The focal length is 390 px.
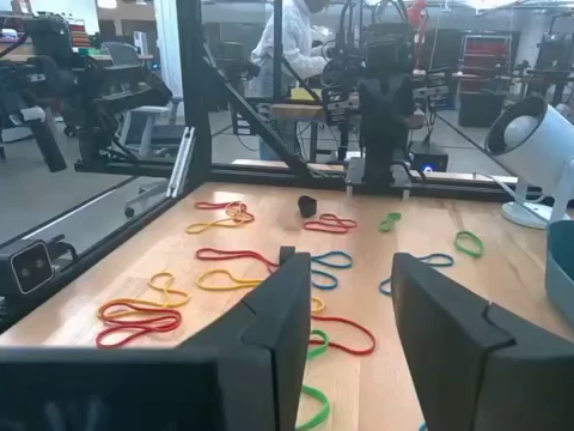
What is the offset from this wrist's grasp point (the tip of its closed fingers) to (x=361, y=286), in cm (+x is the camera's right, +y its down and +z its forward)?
(6.7, 6.2, 32.7)

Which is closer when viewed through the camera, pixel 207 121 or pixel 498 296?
pixel 498 296

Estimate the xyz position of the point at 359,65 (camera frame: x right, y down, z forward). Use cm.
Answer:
(10.9, -22.5, 57.3)

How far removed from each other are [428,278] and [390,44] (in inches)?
21.08

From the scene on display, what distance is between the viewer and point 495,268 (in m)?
0.473

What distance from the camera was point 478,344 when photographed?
0.197ft

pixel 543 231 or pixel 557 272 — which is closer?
pixel 557 272

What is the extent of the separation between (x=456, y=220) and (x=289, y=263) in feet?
1.934

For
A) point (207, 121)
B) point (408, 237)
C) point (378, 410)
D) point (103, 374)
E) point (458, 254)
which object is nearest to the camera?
point (103, 374)

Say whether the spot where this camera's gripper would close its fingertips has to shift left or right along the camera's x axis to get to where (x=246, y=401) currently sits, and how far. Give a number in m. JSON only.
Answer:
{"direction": "left", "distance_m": 0.022}

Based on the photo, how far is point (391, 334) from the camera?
35.7cm

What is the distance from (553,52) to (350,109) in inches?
146.79

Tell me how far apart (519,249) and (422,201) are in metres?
0.207

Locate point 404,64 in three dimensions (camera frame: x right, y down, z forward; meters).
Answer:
(0.171, -0.219, 0.549)

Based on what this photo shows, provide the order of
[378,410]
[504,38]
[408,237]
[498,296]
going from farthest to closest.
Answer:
[504,38] → [408,237] → [498,296] → [378,410]

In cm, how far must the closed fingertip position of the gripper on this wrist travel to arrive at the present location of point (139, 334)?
30.7

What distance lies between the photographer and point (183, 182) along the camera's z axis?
0.739m

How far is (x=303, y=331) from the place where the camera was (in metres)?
0.092

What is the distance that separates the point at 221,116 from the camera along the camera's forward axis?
0.881 meters

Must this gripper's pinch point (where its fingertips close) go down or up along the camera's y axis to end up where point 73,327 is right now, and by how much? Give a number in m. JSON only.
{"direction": "down", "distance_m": 0.085}

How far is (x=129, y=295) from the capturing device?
1.384 ft

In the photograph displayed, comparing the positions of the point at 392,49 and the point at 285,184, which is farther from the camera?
the point at 285,184

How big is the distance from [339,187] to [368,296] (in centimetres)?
36.5

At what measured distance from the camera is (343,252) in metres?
0.514

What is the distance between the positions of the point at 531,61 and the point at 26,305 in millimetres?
4095

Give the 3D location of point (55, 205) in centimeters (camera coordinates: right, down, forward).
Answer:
(-166.7, -7.4, 290.2)

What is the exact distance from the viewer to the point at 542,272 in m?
0.464
